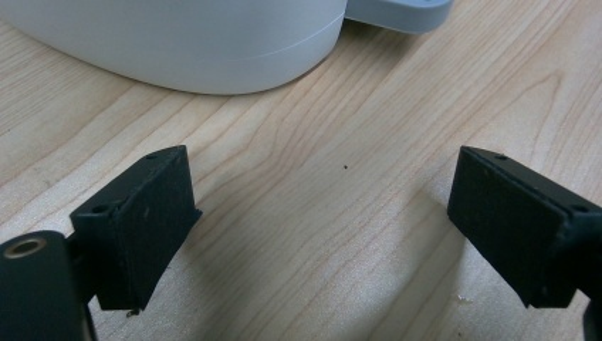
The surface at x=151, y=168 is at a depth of 76 millimetres.
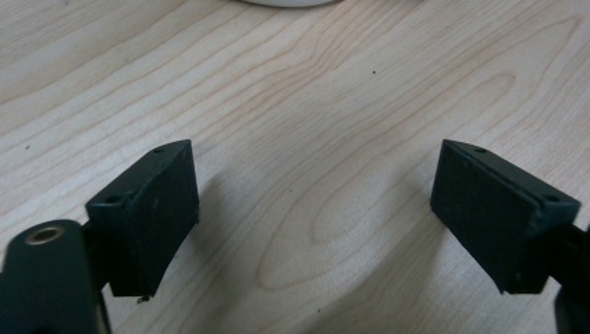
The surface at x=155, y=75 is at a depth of 120 millimetres.
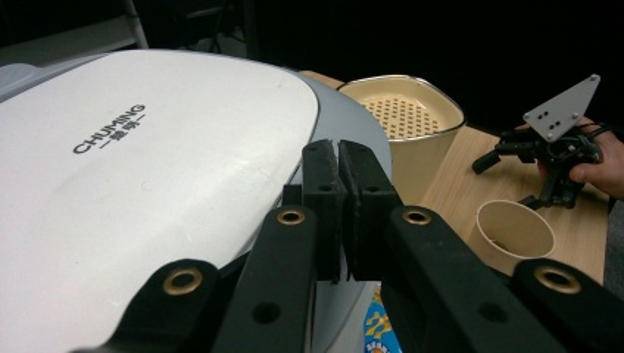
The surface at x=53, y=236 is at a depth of 99 millimetres.
